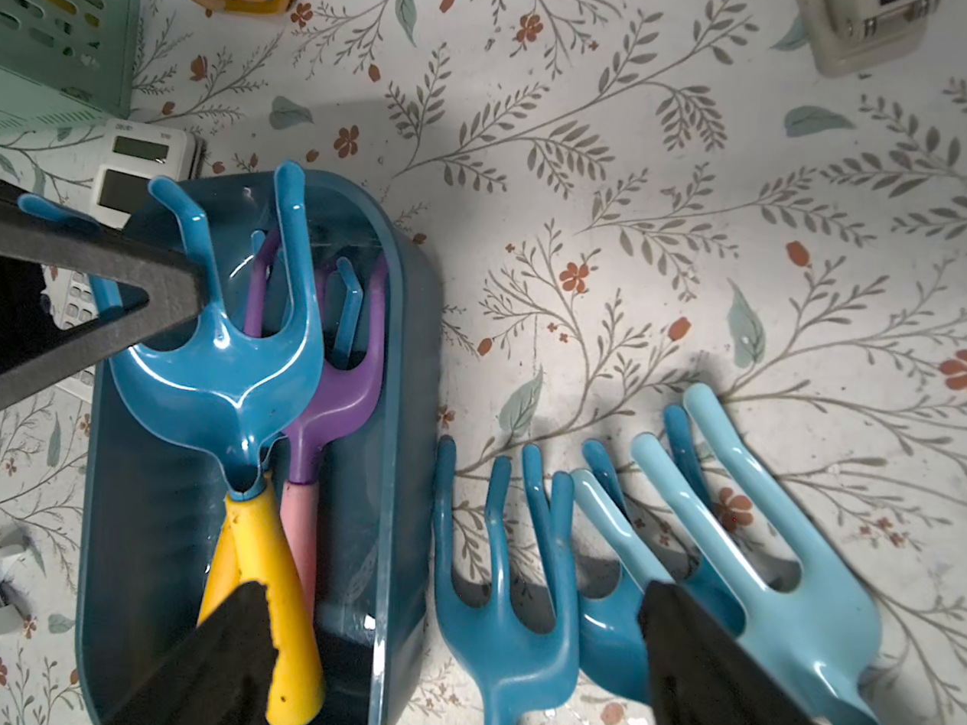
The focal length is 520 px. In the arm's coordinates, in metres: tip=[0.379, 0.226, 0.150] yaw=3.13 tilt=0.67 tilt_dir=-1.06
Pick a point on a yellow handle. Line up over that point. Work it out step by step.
Yellow handle: at (254, 557)
Going straight down, the gripper lands at: (581, 483)
Gap right in the image ≈ -0.115 m
Gap up in the image ≈ -0.024 m
Image right, in the arm's axes = (cos(yaw), sin(yaw)) = (cos(3.13), sin(3.13)) = (-1.000, 0.012)
Image up, in the arm's axes = (-sin(yaw), cos(yaw)) = (-0.012, -1.000)
Move = gap right * image right + gap up * image up = -0.115 * (-1.000, 0.012) + (-0.024) * (-0.012, -1.000) = (0.115, 0.023) m
New position = tip + move = (0.379, 0.226) + (0.115, 0.023) = (0.494, 0.249) m
Distance to move = sqrt(0.115^2 + 0.023^2) = 0.117 m
Lined up already (within 0.02 m)? 0.117 >= 0.02, so no
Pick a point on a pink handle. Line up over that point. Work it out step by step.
Pink handle: at (300, 499)
Going straight down, the gripper lands at: (581, 483)
Gap right in the image ≈ -0.129 m
Gap up in the image ≈ -0.014 m
Image right, in the arm's axes = (cos(yaw), sin(yaw)) = (cos(3.13), sin(3.13)) = (-1.000, 0.012)
Image up, in the arm's axes = (-sin(yaw), cos(yaw)) = (-0.012, -1.000)
Move = gap right * image right + gap up * image up = -0.129 * (-1.000, 0.012) + (-0.014) * (-0.012, -1.000) = (0.129, 0.012) m
New position = tip + move = (0.379, 0.226) + (0.129, 0.012) = (0.508, 0.238) m
Distance to move = sqrt(0.129^2 + 0.012^2) = 0.130 m
Lined up already (within 0.02 m)? 0.130 >= 0.02, so no
